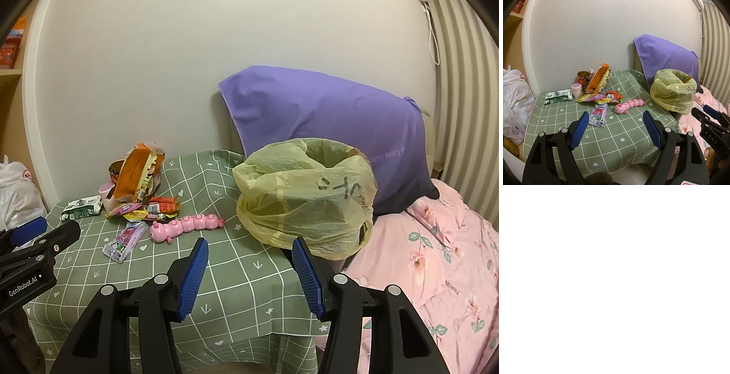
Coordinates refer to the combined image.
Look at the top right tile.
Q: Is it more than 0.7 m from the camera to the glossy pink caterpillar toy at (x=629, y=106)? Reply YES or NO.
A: NO
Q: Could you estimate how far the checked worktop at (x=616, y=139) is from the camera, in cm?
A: 23.3
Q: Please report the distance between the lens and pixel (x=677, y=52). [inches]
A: 19.2
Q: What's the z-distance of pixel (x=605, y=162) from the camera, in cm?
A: 17.3
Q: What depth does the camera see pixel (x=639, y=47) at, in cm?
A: 44.4
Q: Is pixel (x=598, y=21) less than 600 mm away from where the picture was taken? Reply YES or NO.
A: YES
